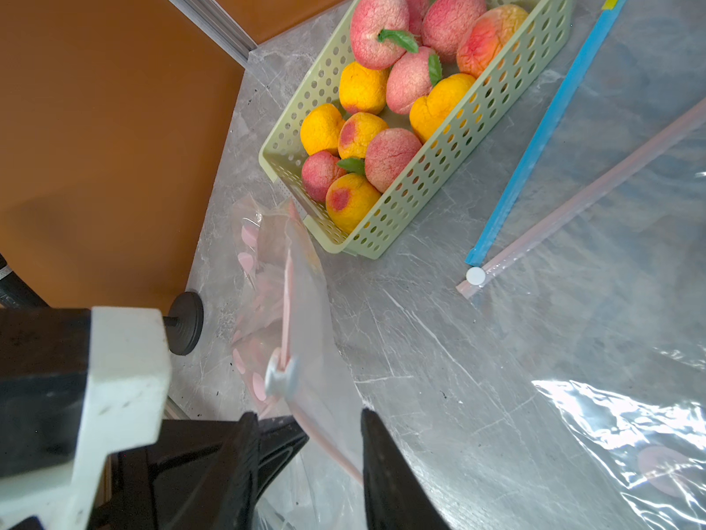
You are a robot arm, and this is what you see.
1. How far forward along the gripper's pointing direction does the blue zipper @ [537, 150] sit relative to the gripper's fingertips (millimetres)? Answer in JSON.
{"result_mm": 224}
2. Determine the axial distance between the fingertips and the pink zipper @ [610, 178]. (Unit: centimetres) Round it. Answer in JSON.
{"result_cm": 18}
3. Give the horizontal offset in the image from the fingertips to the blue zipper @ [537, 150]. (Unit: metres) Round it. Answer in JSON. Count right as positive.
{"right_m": 0.21}
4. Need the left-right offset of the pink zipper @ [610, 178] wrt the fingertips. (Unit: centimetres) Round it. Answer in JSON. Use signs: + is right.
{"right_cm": 24}
